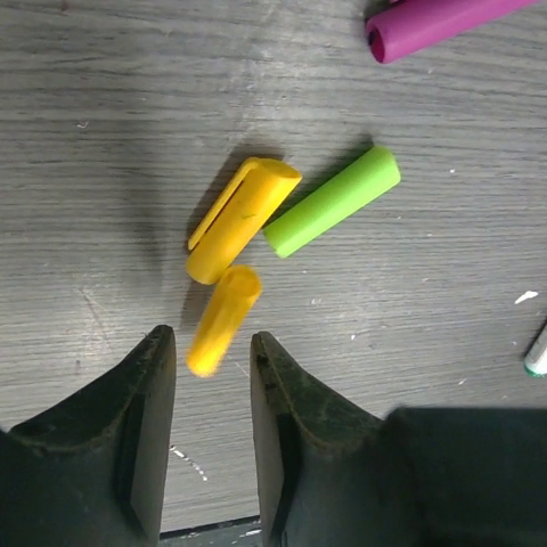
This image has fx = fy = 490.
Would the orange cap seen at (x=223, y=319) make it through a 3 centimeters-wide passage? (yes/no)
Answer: Yes
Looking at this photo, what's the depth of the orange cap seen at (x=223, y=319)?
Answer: 15.0 centimeters
